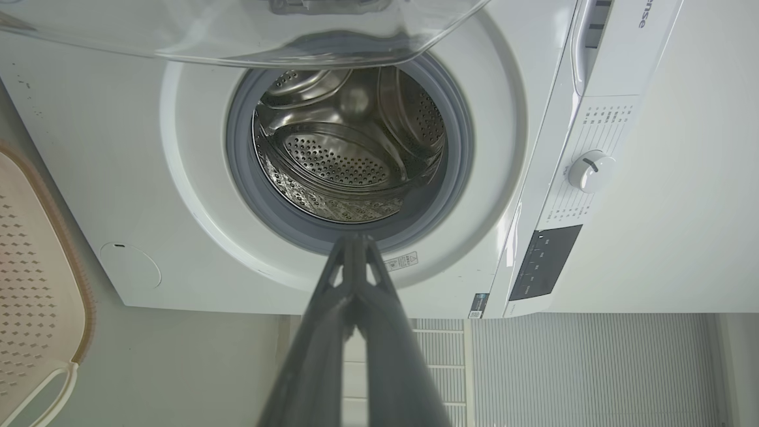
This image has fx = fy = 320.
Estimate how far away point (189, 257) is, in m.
0.551
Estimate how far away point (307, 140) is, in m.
0.843
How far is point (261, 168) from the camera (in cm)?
50.0
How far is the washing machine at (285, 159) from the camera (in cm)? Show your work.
Physical size ≈ 82.8 cm
Endpoints: (44, 159), (619, 159)
Apparent size = 619 - 44 = 575 px
Depth = focal length · physical size / apparent size = 320 · 82.8 / 575 = 46.1 cm
